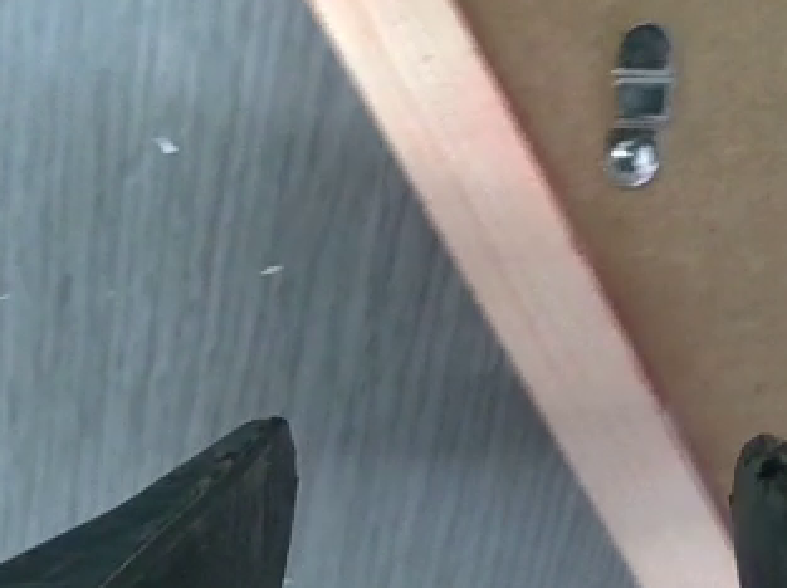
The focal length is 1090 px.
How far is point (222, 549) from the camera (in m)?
0.12
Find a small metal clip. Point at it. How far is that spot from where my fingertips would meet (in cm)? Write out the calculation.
Where the fingertips would meet: at (508, 455), depth: about 14.9 cm
Small metal clip: at (642, 76), depth: about 15.0 cm
Ahead = object depth - fingertip depth = 15.0 - 14.9 = 0.1 cm
Right of the fingertips: about 1.8 cm
Down from the fingertips: about -5.2 cm
Total distance = sqrt(ahead^2 + right^2 + down^2) = sqrt(0.1^2 + 1.8^2 + (-5.2)^2) = 5.5 cm
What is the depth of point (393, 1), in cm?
13.2
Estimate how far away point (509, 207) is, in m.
0.14
